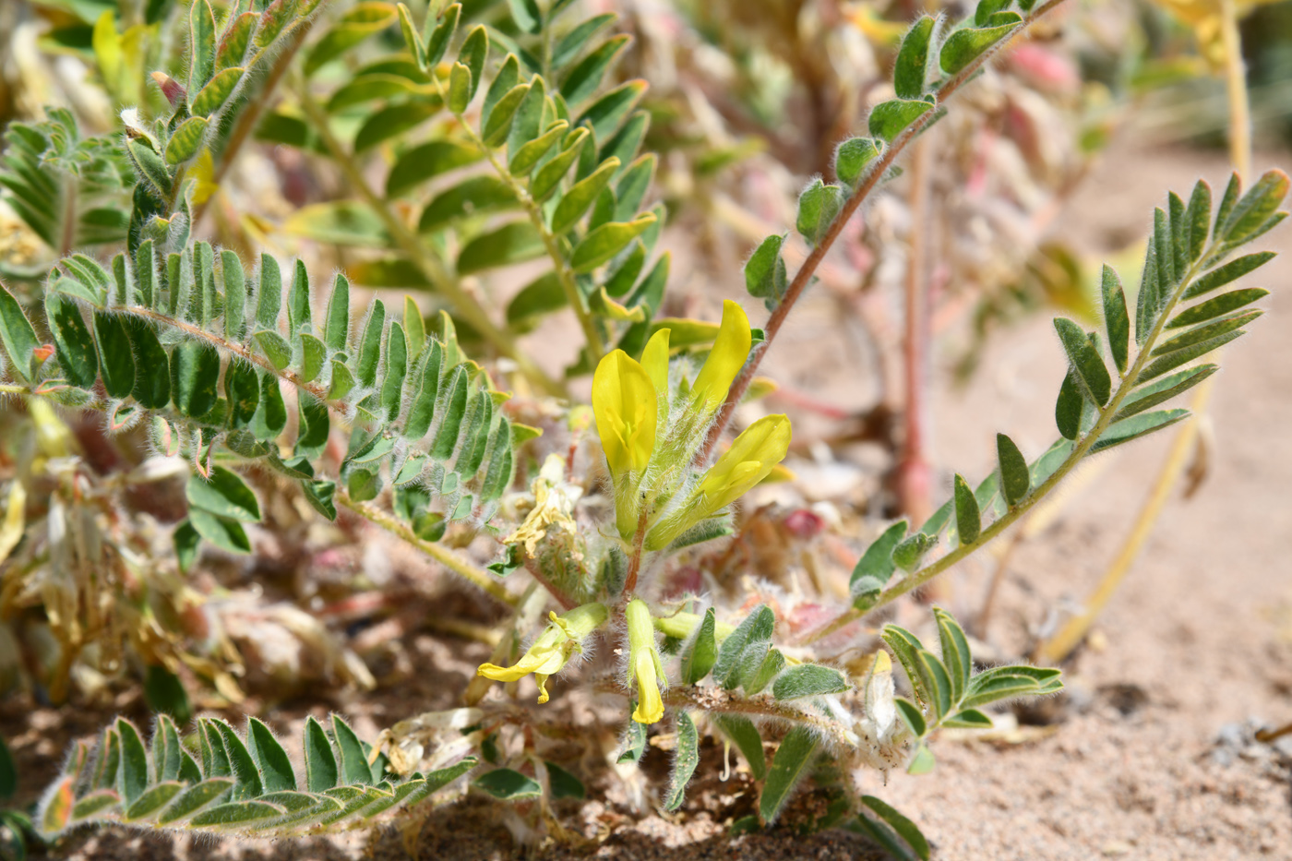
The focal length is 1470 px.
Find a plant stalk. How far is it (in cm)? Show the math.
Pixel: (428, 547)
Opposite edges: (336, 492), (517, 602)
Size in pixels = sqrt((517 - 336)^2 + (602 - 492)^2) = 212 px
Actual size: about 3.1 cm
Distance from the camera = focal length * actual size / size in pixels = 1470 * 3.1 / 212 = 21.5 cm
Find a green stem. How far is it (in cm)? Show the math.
Pixel: (1039, 490)
Opposite edges: (807, 641), (1214, 250)
Size in pixels = sqrt((1214 - 807)^2 + (641 - 250)^2) = 564 px
Actual size: about 7.6 cm
Distance from the camera = focal length * actual size / size in pixels = 1470 * 7.6 / 564 = 19.8 cm
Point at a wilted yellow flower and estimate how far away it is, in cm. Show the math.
Pixel: (551, 647)
Opposite edges: (494, 680), (604, 608)
Size in pixels = sqrt((604 - 494)^2 + (680 - 608)^2) = 131 px
Actual size: about 1.7 cm
Distance from the camera = focal length * actual size / size in pixels = 1470 * 1.7 / 131 = 19.1 cm
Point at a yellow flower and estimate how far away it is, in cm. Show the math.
Pixel: (727, 477)
Opposite edges: (646, 548), (788, 422)
Size in pixels = sqrt((788 - 646)^2 + (548 - 422)^2) = 190 px
Actual size: about 2.4 cm
Distance from the camera = focal length * actual size / size in pixels = 1470 * 2.4 / 190 = 18.6 cm
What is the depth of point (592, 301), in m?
0.234
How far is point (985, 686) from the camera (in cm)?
18.8
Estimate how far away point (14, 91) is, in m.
0.318
